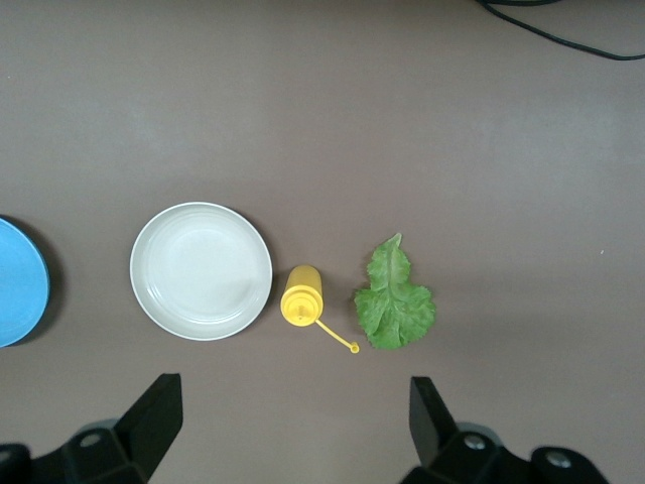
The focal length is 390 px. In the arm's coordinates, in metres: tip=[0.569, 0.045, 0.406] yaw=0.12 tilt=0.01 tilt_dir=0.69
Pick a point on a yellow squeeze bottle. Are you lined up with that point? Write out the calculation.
Yellow squeeze bottle: at (301, 295)
Spot straight below the gripper: (311, 254)
Offset right in the picture ~ -0.009 m
Offset up in the picture ~ -0.026 m
Picture right, in the arm's axes = (cos(yaw), sin(yaw)) = (cos(0.12), sin(0.12)) = (0.993, 0.120)
Picture up, in the arm's axes = (-sin(yaw), cos(yaw)) = (-0.120, 0.993)
Move = offset right * picture right + offset up * picture up = -0.009 * (0.993, 0.120) + (-0.026) * (-0.120, 0.993) = (-0.006, -0.027) m
Goal = tip + move = (0.569, 0.045) + (-0.006, -0.027) = (0.563, 0.018) m
Distance to move = sqrt((-0.006)**2 + (-0.027)**2) = 0.028 m
Lined up (within 0.02 m)? 0.028 >= 0.02, so no
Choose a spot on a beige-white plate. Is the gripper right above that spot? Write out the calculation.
Beige-white plate: at (202, 271)
Spot straight below the gripper: (311, 254)
Offset right in the picture ~ -0.159 m
Offset up in the picture ~ -0.021 m
Picture right, in the arm's axes = (cos(yaw), sin(yaw)) = (cos(0.12), sin(0.12)) = (0.993, 0.120)
Picture up, in the arm's axes = (-sin(yaw), cos(yaw)) = (-0.120, 0.993)
Move = offset right * picture right + offset up * picture up = -0.159 * (0.993, 0.120) + (-0.021) * (-0.120, 0.993) = (-0.155, -0.040) m
Goal = tip + move = (0.569, 0.045) + (-0.155, -0.040) = (0.414, 0.005) m
Distance to move = sqrt((-0.155)**2 + (-0.040)**2) = 0.160 m
Lined up (within 0.02 m)? 0.160 >= 0.02, so no
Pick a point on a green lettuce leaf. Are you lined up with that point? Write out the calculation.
Green lettuce leaf: at (394, 303)
Spot straight below the gripper: (311, 254)
Offset right in the picture ~ 0.120 m
Offset up in the picture ~ -0.073 m
Picture right, in the arm's axes = (cos(yaw), sin(yaw)) = (cos(0.12), sin(0.12)) = (0.993, 0.120)
Picture up, in the arm's axes = (-sin(yaw), cos(yaw)) = (-0.120, 0.993)
Move = offset right * picture right + offset up * picture up = 0.120 * (0.993, 0.120) + (-0.073) * (-0.120, 0.993) = (0.128, -0.058) m
Goal = tip + move = (0.569, 0.045) + (0.128, -0.058) = (0.697, -0.013) m
Distance to move = sqrt(0.128**2 + (-0.058)**2) = 0.141 m
Lined up (within 0.02 m)? 0.141 >= 0.02, so no
